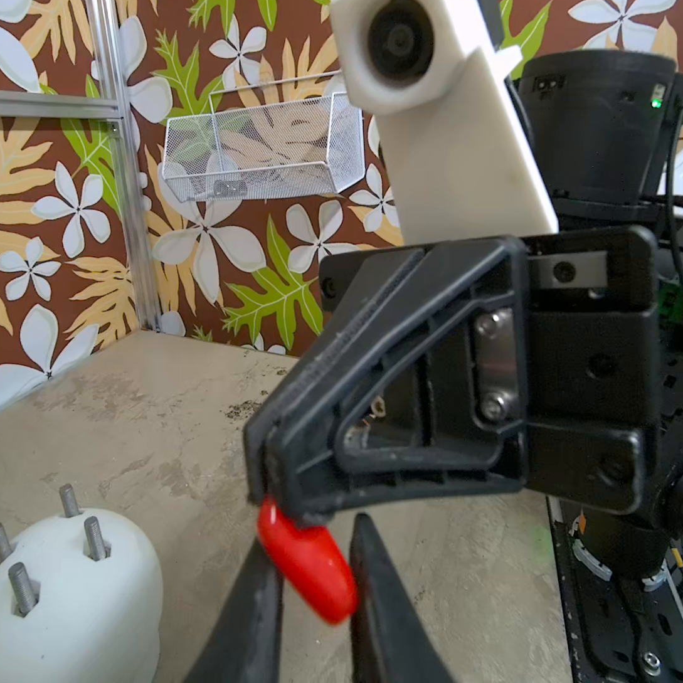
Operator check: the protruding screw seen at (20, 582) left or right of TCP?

Should be left.

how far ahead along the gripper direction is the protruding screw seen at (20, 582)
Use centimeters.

I'd say 8.0cm.

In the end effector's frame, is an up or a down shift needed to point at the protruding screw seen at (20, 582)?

It's down.

